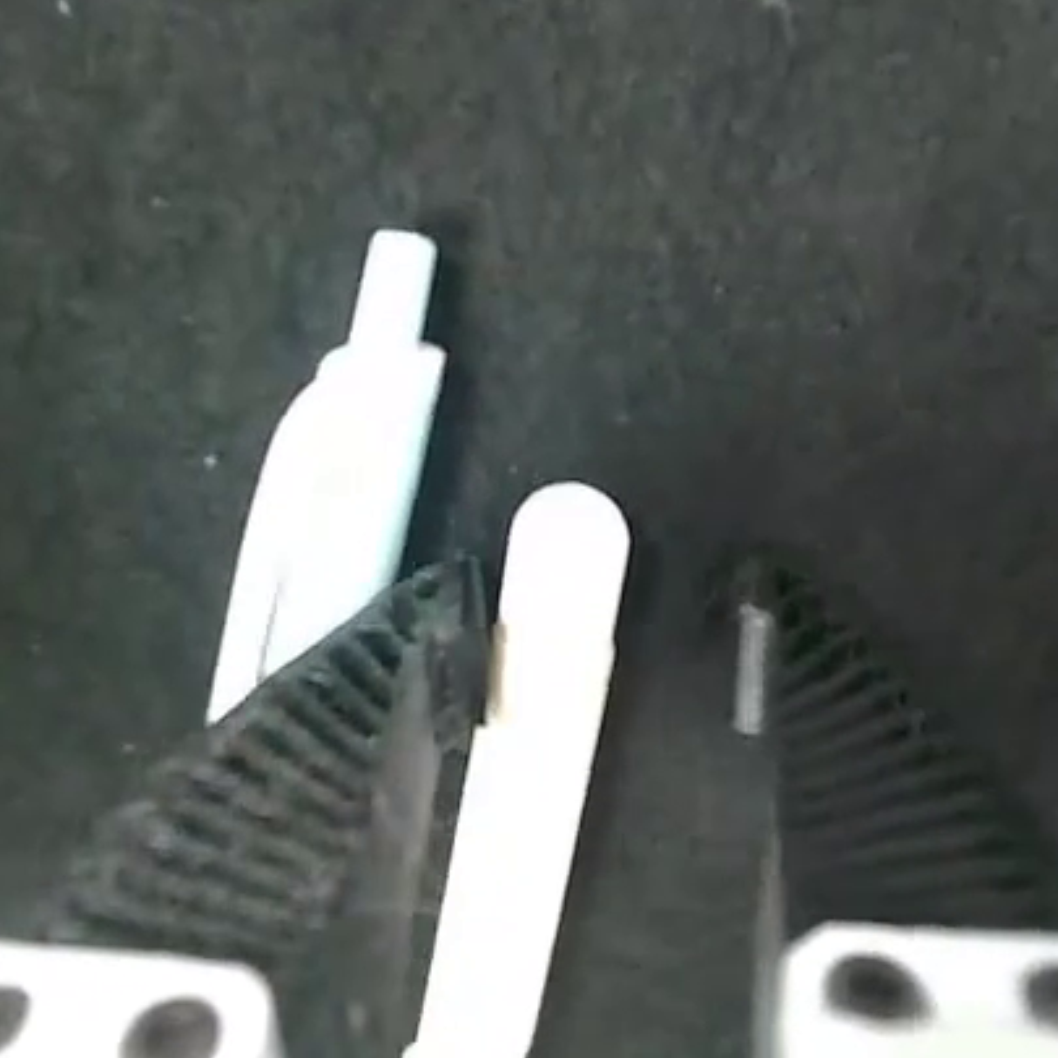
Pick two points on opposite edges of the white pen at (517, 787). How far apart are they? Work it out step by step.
Real size ≈ 1.3 cm
Endpoints: (465, 777), (582, 801)
Apparent size = √((582 - 465)² + (801 - 777)²) = 119 px
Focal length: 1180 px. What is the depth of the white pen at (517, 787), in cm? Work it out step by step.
Distance = focal length · real size / apparent size = 1180 · 1.3 / 119 = 12.9 cm
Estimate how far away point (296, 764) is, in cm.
9.9
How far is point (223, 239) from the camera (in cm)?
11.5
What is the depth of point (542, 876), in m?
0.129
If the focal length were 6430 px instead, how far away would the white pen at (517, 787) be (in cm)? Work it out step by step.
Distance = focal length · real size / apparent size = 6430 · 1.3 / 119 = 70.2 cm
